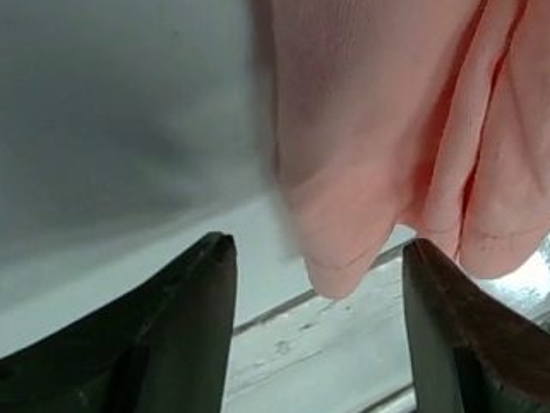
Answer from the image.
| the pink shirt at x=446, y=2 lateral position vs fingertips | Right 2 centimeters |
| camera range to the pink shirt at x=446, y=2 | 12 centimeters |
